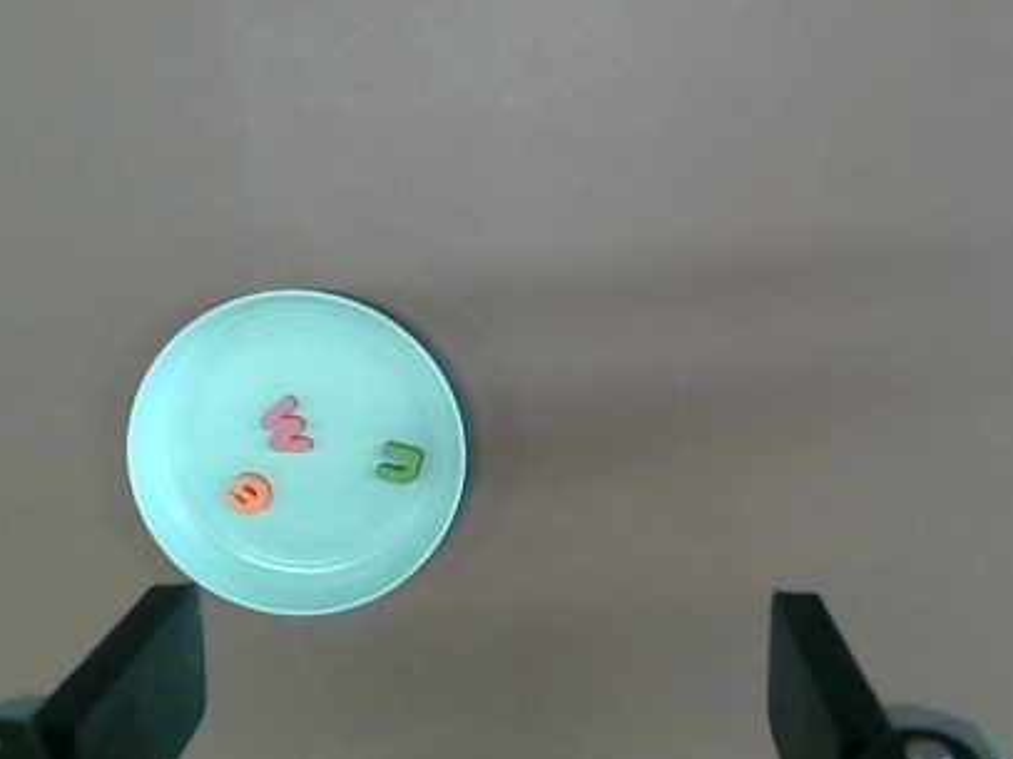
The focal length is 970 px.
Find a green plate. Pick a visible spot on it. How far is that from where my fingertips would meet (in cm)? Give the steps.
Where the fingertips would meet: pixel (495, 610), depth ≈ 16.4 cm
Green plate: pixel (349, 541), depth ≈ 59.1 cm
Ahead = object depth - fingertip depth = 59.1 - 16.4 = 42.7 cm
Right of the fingertips ≈ -11.8 cm
Down from the fingertips ≈ 11.3 cm
Total distance = √(ahead² + right² + down²) = √(42.7² + (-11.8)² + 11.3²) = 45.7 cm
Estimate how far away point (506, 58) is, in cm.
56.4
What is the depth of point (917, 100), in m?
0.571
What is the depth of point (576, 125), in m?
0.569
